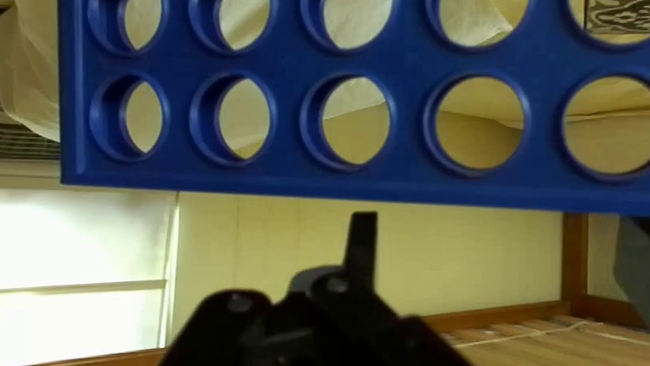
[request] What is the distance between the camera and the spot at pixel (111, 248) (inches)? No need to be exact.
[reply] 52 in
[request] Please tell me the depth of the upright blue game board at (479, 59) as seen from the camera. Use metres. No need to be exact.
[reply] 0.14 m
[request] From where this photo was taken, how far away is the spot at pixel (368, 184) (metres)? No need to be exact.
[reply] 0.16 m
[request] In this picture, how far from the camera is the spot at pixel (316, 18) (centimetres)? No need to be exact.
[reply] 16 cm
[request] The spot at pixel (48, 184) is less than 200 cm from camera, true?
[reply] Yep
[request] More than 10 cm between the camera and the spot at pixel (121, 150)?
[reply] Yep
